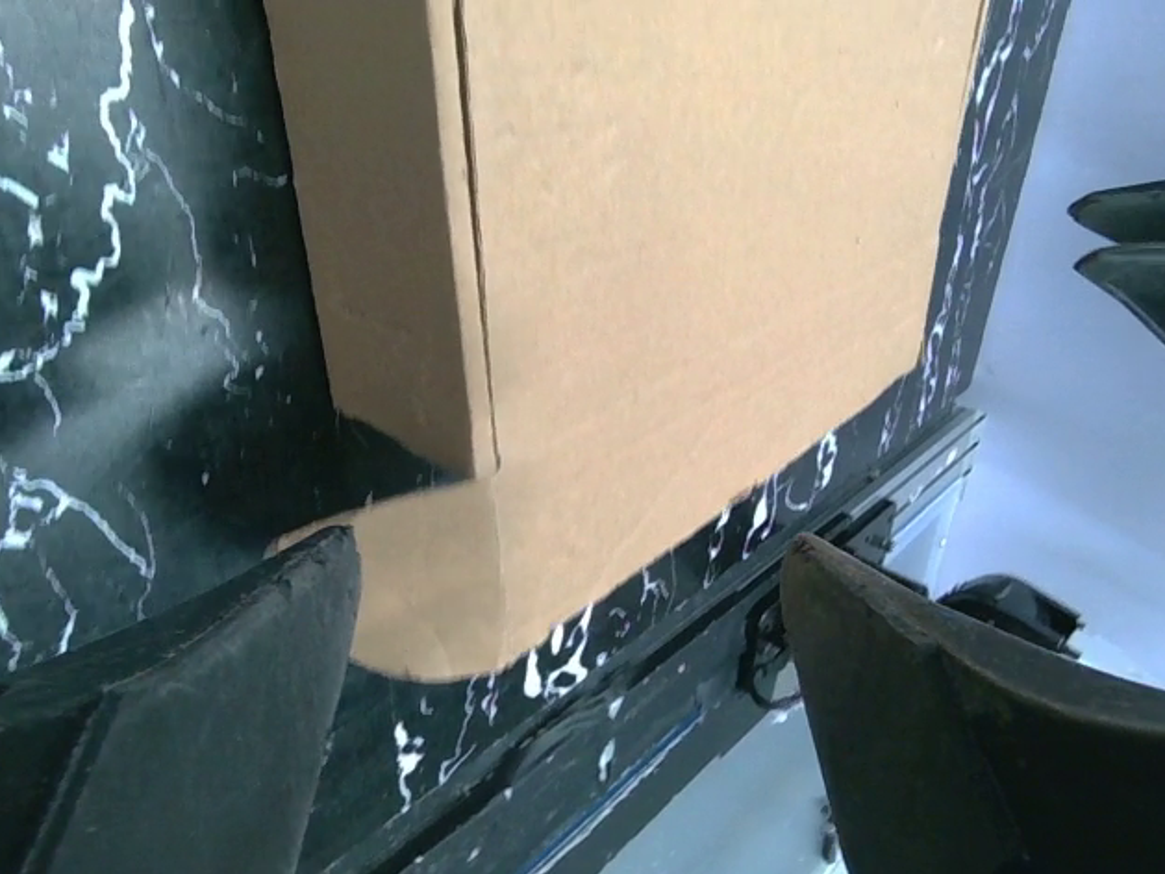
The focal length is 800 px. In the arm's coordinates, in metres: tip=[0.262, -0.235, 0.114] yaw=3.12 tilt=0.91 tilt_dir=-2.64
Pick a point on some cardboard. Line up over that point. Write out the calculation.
Cardboard: pixel (625, 184)
Spot straight below the gripper: (286, 403)
Error right in the picture ≈ 0.058 m
Error up in the picture ≈ 0.055 m
Picture right, in the arm's axes = (cos(yaw), sin(yaw)) = (cos(3.12), sin(3.12)) = (-1.000, 0.022)
Picture up, in the arm's axes = (-sin(yaw), cos(yaw)) = (-0.022, -1.000)
Move = error right × picture right + error up × picture up = 0.058 × (-1.000, 0.022) + 0.055 × (-0.022, -1.000) = (-0.059, -0.054) m
Target = tip + move = (0.262, -0.235) + (-0.059, -0.054) = (0.203, -0.289) m
Distance to move = √((-0.059)² + (-0.054)²) = 0.080 m
Already lined up (within 0.02 m)? 0.080 ≥ 0.02, so no
